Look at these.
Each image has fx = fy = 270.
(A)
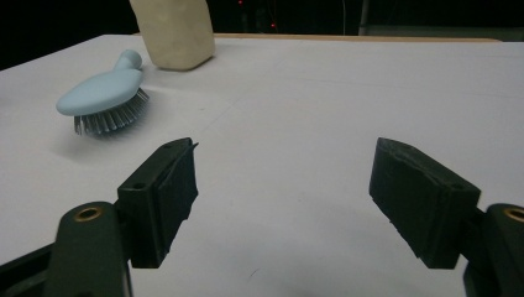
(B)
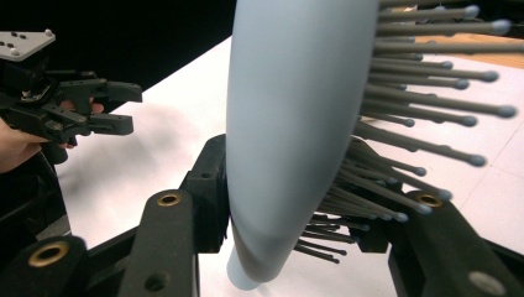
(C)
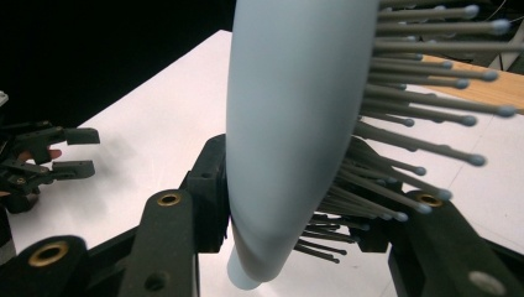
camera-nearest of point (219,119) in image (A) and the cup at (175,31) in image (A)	Point (219,119) in image (A).
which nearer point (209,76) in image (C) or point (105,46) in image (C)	Point (209,76) in image (C).
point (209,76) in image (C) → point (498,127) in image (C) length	41.8 cm.
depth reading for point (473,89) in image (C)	35.1 cm.
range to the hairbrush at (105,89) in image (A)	23.8 cm.
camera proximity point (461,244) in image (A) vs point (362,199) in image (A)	Point (461,244) in image (A).
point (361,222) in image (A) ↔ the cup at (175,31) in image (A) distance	32.0 cm.
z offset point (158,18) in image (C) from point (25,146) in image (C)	73.3 cm.
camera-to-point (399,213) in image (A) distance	8.5 cm.
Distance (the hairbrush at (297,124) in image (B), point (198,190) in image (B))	4.1 cm.
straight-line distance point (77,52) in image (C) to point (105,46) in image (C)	9.7 cm.
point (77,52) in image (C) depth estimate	87.7 cm.
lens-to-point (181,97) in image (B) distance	47.3 cm.
